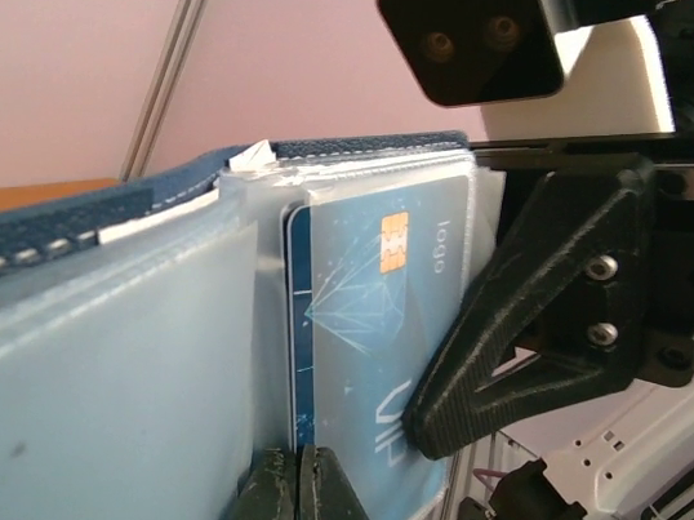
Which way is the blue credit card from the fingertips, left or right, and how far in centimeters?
1.4 cm right
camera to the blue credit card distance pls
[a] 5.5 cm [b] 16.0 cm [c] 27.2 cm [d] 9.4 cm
[d]
